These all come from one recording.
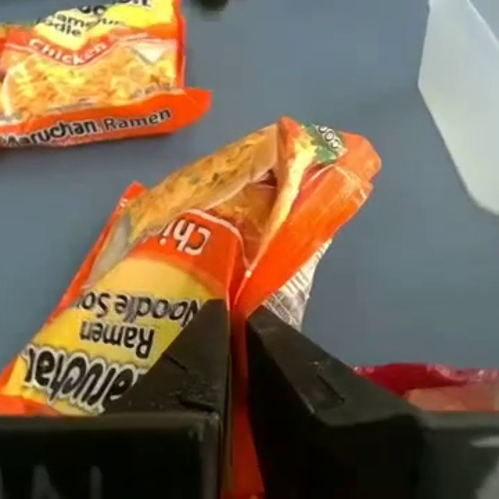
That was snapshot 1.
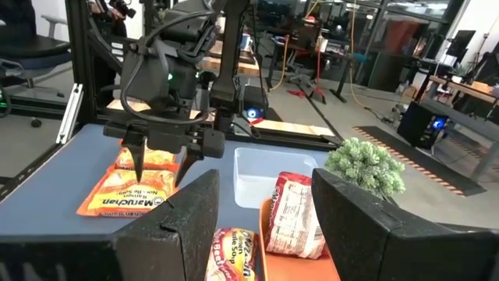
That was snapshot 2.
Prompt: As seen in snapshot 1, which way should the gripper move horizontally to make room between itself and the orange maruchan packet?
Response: right

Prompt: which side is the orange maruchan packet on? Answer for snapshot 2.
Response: left

